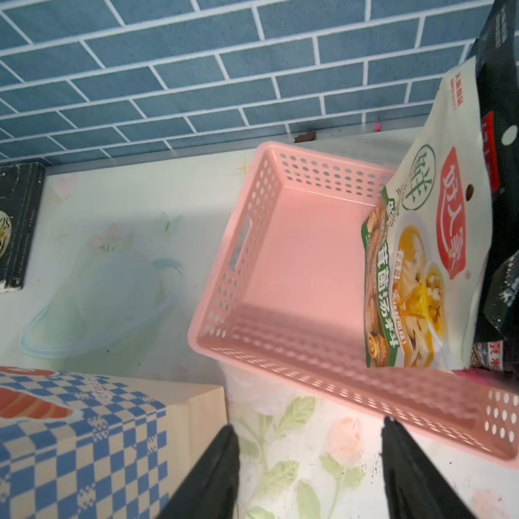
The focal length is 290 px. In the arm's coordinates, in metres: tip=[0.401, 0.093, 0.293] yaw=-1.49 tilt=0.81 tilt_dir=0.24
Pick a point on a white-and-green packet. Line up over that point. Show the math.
White-and-green packet: pixel (424, 251)
Spot straight below the gripper: (339, 396)
Error right in the picture ≈ 0.070 m
Error up in the picture ≈ 0.098 m
Picture right, in the arm's axes = (cos(yaw), sin(yaw)) = (cos(-1.49), sin(-1.49)) = (0.081, -0.997)
Picture up, in the arm's axes = (-sin(yaw), cos(yaw)) = (0.997, 0.081)
Move = error right * picture right + error up * picture up = 0.070 * (0.081, -0.997) + 0.098 * (0.997, 0.081) = (0.103, -0.062) m
Goal = tip + move = (0.401, 0.093) + (0.103, -0.062) = (0.504, 0.031) m
Length of the move = sqrt(0.103^2 + (-0.062)^2) = 0.120 m
Lined up already (within 0.02 m)? 0.120 >= 0.02, so no
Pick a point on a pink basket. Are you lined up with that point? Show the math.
Pink basket: pixel (244, 251)
Spot straight below the gripper: (339, 396)
Error right in the picture ≈ -0.119 m
Error up in the picture ≈ 0.159 m
Picture right, in the arm's axes = (cos(yaw), sin(yaw)) = (cos(-1.49), sin(-1.49)) = (0.081, -0.997)
Picture up, in the arm's axes = (-sin(yaw), cos(yaw)) = (0.997, 0.081)
Move = error right * picture right + error up * picture up = -0.119 * (0.081, -0.997) + 0.159 * (0.997, 0.081) = (0.149, 0.132) m
Goal = tip + move = (0.401, 0.093) + (0.149, 0.132) = (0.550, 0.225) m
Length of the move = sqrt(0.149^2 + 0.132^2) = 0.199 m
Lined up (within 0.02 m)? 0.199 >= 0.02, so no
